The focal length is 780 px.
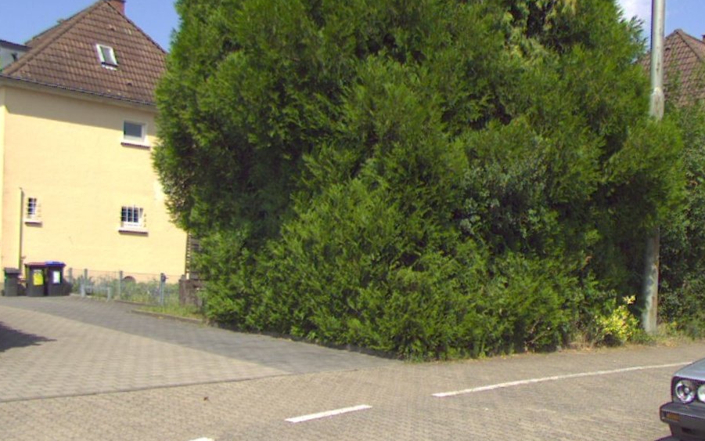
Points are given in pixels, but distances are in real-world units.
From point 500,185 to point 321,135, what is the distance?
2.86 metres

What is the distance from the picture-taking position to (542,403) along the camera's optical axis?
823cm

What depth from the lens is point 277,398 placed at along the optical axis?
787 cm

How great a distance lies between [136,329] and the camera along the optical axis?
14.0 meters

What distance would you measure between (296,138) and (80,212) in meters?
15.4

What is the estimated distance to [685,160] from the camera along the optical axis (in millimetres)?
15486

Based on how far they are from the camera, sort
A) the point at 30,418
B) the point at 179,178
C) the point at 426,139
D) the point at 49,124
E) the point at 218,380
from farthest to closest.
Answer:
the point at 49,124 > the point at 179,178 > the point at 426,139 > the point at 218,380 > the point at 30,418

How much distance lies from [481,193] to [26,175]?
17607 mm

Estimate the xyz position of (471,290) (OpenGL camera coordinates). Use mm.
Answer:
(1820, -1022, -11807)

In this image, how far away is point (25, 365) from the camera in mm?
9367

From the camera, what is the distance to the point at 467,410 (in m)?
7.61

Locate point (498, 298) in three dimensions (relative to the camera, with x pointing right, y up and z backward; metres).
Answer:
(2.28, -1.16, -12.05)

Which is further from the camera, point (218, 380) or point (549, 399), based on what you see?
point (218, 380)

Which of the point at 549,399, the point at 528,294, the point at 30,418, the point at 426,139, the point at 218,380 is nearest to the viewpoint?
the point at 30,418

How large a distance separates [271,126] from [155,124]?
4.15m

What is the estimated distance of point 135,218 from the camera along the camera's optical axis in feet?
90.5

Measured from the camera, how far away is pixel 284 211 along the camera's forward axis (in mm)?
13034

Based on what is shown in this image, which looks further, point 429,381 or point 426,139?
point 426,139

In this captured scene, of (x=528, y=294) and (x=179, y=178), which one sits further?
(x=179, y=178)

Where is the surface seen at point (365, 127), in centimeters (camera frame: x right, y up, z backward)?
(19, 134, -1190)

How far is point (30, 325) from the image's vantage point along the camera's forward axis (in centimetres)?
1382

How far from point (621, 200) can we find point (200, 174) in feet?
25.5

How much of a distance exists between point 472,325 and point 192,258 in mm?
6623
